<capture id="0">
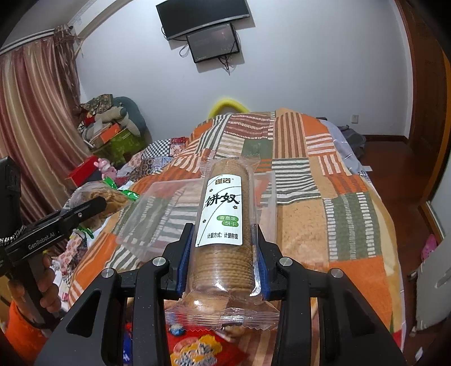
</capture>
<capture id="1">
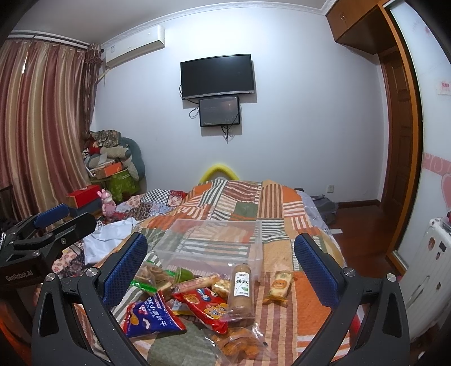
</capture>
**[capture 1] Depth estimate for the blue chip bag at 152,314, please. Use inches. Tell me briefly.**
Somewhere near 9 in.

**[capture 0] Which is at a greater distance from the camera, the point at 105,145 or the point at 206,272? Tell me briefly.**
That's the point at 105,145.

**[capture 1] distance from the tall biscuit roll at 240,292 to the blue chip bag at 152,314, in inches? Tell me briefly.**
~6 in

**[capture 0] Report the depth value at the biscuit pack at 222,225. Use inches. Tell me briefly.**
Approximately 4 in.

